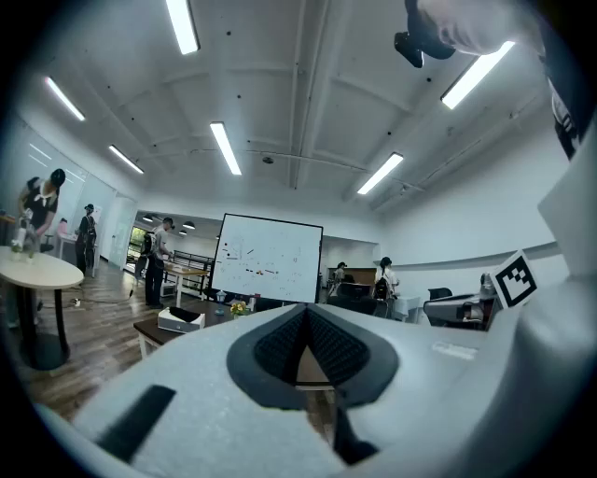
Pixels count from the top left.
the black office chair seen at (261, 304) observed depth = 184.4 cm
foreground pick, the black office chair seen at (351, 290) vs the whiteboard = the black office chair
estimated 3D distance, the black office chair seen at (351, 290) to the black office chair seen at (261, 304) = 129.1 cm
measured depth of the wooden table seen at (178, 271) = 214.9 cm
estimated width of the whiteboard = 117.1 cm
